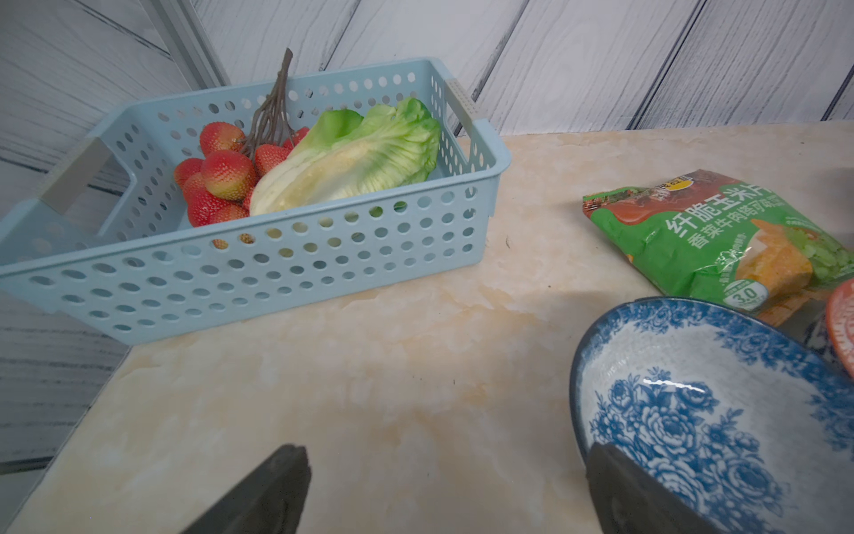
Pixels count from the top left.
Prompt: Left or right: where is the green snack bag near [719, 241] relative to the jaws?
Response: right

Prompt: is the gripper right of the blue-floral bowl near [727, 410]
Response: No.

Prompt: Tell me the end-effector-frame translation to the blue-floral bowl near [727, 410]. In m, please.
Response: right by 0.152, down by 0.039, forward by 0.046

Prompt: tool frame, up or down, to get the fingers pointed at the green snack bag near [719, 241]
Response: up

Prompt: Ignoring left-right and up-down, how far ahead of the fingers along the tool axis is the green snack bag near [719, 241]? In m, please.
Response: 0.114

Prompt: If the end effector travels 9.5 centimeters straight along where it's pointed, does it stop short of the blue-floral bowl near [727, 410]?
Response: No.

